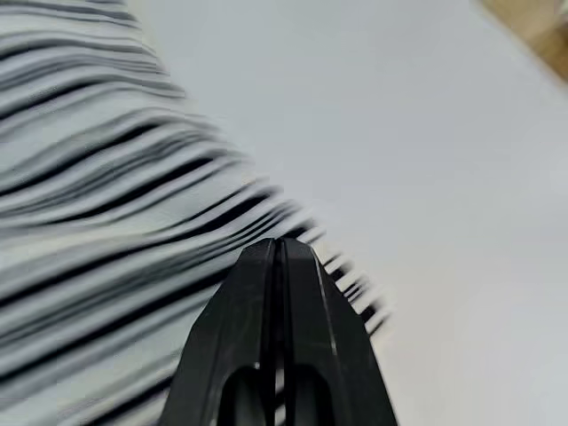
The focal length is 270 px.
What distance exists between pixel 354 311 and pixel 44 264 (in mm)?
90

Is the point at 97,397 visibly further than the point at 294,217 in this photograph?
No

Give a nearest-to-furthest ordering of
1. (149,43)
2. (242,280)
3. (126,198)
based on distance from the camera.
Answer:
1. (242,280)
2. (126,198)
3. (149,43)

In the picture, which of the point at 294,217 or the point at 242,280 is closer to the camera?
the point at 242,280

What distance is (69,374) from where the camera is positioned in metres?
0.07

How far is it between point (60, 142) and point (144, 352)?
0.261 ft

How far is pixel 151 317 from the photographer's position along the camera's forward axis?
8.2cm

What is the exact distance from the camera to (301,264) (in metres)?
0.07

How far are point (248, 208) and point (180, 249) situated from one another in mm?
29

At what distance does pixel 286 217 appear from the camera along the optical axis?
107 millimetres

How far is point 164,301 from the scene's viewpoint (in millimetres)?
85

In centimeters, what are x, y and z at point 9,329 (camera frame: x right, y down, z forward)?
(-7.6, 2.8, 7.3)

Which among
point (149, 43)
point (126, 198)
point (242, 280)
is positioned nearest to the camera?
point (242, 280)

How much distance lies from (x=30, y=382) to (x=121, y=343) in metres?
0.02

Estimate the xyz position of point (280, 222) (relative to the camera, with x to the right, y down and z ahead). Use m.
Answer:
(-0.002, -0.002, 0.105)

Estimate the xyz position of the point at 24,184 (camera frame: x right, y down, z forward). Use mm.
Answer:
(-87, -15, 89)

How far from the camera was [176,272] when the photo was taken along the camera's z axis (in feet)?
0.29

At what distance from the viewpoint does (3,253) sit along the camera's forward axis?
0.257 ft

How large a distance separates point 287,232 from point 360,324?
5.1 cm

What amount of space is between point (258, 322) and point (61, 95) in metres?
0.12

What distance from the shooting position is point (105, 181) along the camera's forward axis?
9.4cm

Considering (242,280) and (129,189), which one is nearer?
(242,280)

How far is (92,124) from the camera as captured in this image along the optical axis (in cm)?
10.1
